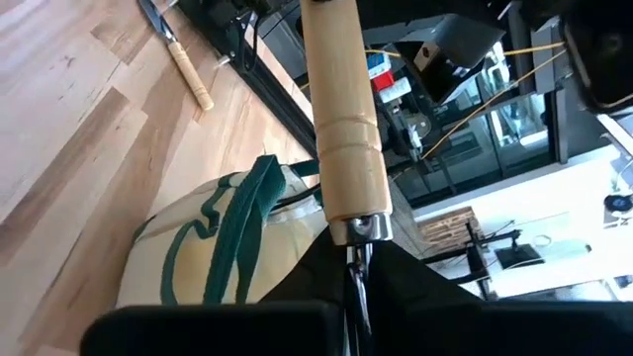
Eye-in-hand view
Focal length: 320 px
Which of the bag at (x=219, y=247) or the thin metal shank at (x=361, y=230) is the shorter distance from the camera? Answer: the thin metal shank
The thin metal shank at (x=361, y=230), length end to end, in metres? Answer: 0.016 m
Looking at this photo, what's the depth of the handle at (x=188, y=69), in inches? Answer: 16.6 in
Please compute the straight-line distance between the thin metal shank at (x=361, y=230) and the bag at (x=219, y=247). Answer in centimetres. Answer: 10.7 cm
